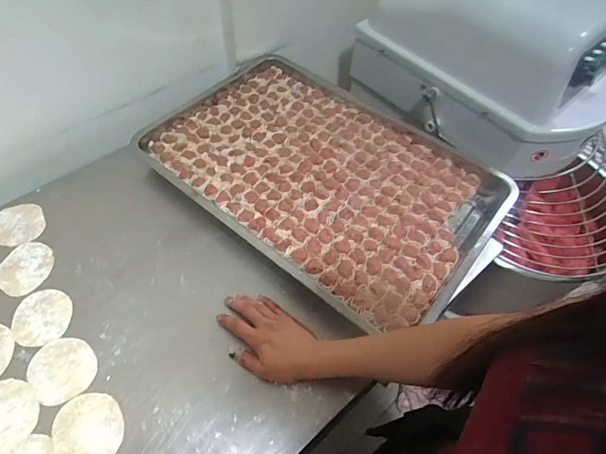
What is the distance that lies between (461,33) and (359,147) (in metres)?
0.351

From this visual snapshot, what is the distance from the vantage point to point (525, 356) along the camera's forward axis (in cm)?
25.3

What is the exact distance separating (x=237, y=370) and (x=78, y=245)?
12.77 inches

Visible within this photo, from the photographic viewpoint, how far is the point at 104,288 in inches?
22.89

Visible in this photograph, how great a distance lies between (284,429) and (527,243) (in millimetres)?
625

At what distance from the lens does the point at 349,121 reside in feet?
2.459

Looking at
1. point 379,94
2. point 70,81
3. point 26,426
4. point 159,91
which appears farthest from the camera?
point 379,94

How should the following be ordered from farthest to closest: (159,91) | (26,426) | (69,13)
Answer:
(159,91), (69,13), (26,426)

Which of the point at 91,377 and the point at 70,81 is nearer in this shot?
the point at 91,377

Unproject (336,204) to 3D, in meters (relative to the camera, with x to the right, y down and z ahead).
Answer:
(0.056, -0.038, 0.646)

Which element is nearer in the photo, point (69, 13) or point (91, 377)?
point (91, 377)

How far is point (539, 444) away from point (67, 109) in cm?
80.8

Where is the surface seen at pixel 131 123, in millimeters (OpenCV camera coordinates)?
(-341, -206, 779)

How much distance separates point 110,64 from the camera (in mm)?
704

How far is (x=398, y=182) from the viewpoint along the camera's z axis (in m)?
0.670

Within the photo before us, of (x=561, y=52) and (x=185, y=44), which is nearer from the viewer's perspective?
(x=185, y=44)

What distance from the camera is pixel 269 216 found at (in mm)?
627

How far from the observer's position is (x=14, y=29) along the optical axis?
59.9 centimetres

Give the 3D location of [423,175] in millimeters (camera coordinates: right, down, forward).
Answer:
(209, -90, 679)

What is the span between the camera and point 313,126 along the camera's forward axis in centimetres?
73.9

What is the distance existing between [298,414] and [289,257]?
0.209 meters

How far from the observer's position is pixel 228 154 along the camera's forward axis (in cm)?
70.1

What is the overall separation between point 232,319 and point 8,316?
315mm
